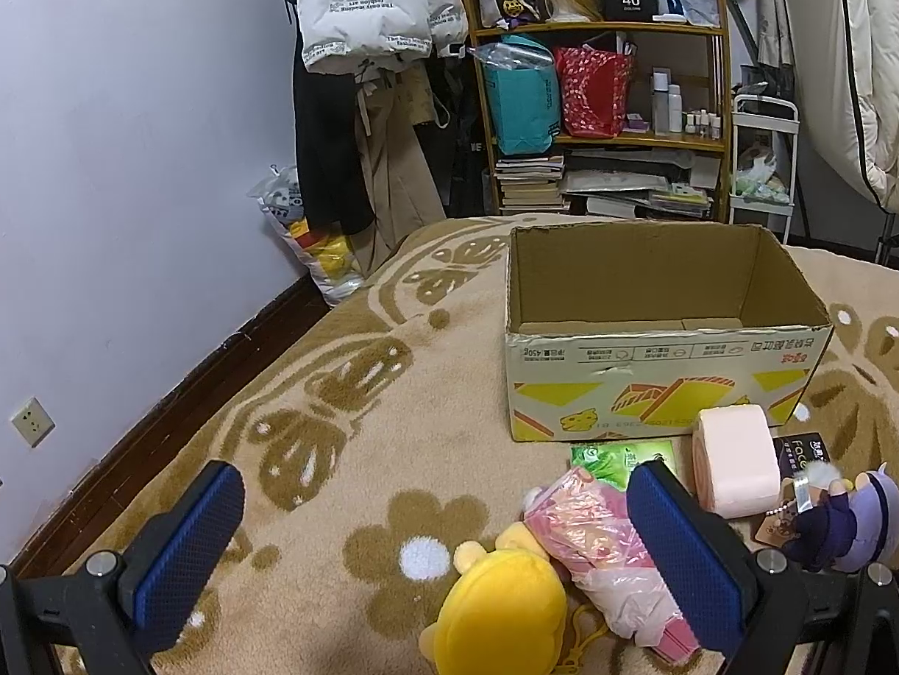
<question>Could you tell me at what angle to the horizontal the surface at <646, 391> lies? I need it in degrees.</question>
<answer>83°</answer>
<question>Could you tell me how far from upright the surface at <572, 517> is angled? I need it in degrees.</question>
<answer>60°</answer>
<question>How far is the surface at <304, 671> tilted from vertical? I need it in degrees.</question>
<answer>90°</answer>
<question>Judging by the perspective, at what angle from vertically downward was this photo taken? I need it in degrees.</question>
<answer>55°</answer>
